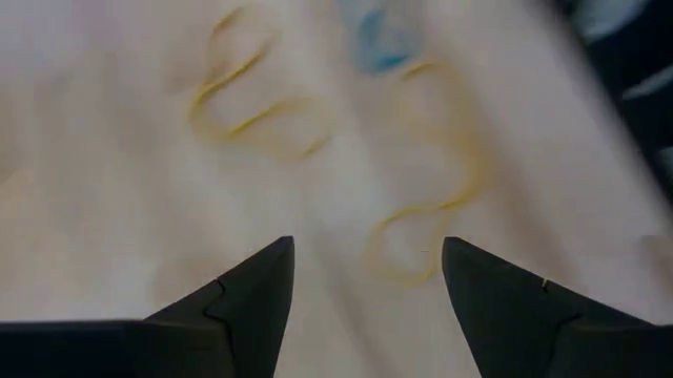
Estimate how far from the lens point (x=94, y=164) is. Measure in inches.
7.4 inches or so.
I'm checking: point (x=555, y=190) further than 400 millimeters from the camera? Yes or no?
no
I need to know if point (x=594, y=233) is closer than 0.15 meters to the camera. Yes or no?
no
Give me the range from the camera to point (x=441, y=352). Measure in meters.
Roughly 0.179 meters.
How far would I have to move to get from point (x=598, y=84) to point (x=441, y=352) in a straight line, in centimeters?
~18.7 centimeters
